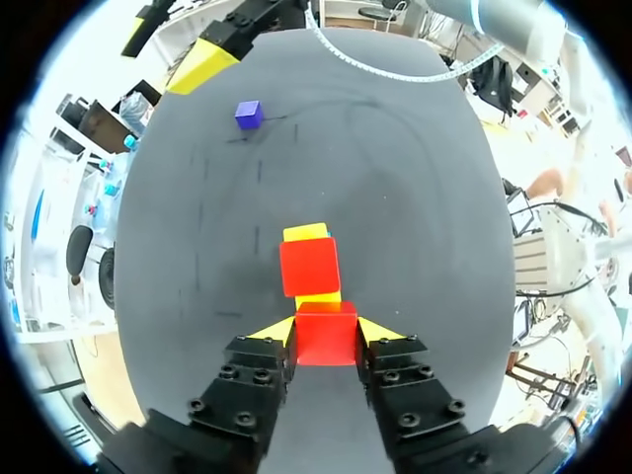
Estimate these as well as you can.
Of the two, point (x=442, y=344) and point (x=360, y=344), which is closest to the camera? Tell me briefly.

Between point (x=442, y=344) and point (x=360, y=344), the one closer to the camera is point (x=360, y=344).

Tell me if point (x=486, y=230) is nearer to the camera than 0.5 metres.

yes

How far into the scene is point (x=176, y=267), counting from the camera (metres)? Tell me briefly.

The estimated depth of point (x=176, y=267) from the camera is 0.226 metres.

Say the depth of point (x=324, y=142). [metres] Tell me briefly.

Along the camera's viewing axis, point (x=324, y=142) is 0.254 metres out.

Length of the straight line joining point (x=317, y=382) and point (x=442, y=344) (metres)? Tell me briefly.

Point (x=317, y=382) and point (x=442, y=344) are 0.164 metres apart.

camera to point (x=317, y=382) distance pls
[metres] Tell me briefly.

From the lens, point (x=317, y=382) is about 0.206 metres away.

